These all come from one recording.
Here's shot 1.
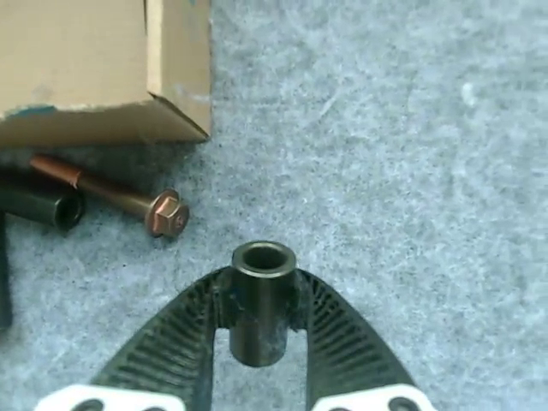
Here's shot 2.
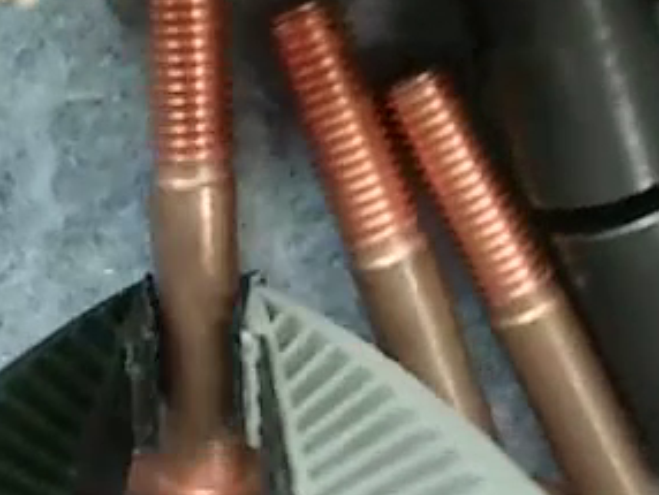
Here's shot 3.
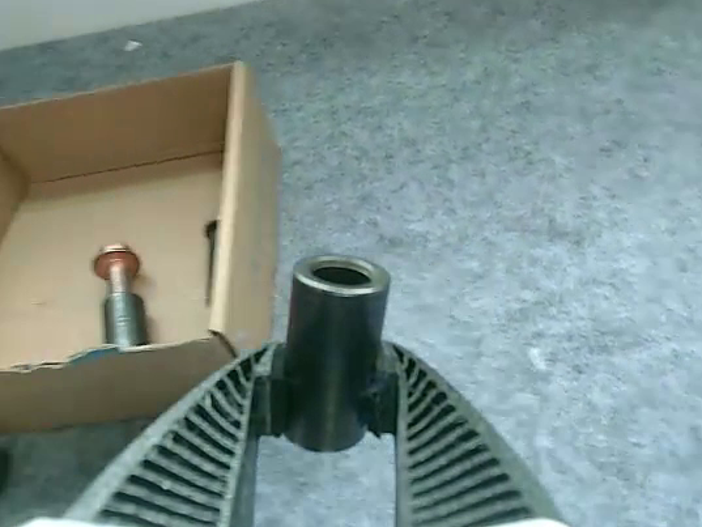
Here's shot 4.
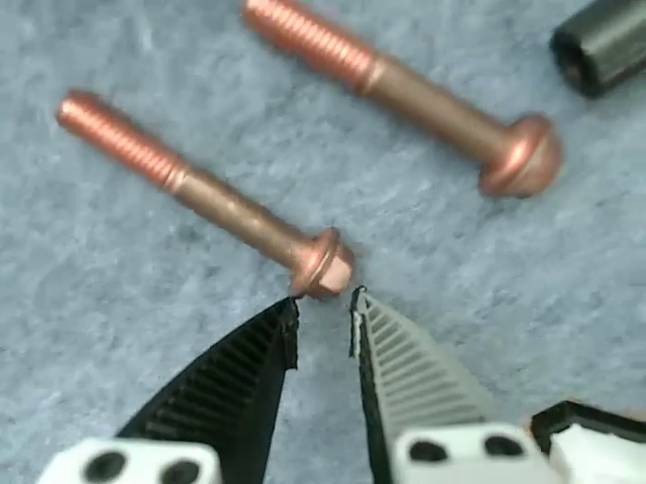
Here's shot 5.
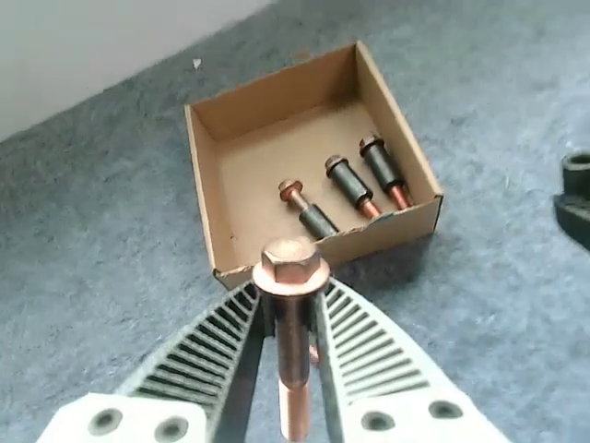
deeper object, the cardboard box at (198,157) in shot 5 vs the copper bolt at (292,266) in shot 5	cardboard box
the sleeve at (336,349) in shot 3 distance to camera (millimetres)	107
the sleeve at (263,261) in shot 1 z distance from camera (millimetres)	118
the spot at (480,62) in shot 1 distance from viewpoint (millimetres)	151
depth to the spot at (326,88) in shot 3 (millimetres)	340
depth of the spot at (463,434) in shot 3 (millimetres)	95
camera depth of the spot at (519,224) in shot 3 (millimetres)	251
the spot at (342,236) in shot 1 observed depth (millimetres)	153
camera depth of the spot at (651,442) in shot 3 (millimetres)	188
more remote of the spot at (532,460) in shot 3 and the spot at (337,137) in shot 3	spot at (337,137) in shot 3
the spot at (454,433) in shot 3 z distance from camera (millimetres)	95
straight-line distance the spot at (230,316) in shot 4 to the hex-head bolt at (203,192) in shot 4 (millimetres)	42
